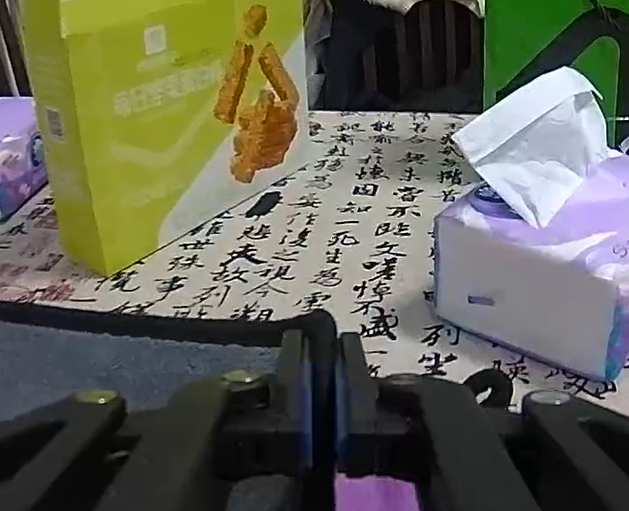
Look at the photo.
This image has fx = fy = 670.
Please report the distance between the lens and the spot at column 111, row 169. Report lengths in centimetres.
I'd estimate 37.6 cm.
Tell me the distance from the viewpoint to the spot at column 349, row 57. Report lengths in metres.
Maybe 1.290 m.
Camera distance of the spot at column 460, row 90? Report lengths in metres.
Depth: 1.323 m.
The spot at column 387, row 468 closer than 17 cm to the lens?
Yes
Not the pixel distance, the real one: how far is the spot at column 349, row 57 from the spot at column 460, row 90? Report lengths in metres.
About 0.240 m apart.
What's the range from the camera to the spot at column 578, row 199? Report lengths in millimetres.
Looks like 291 mm.
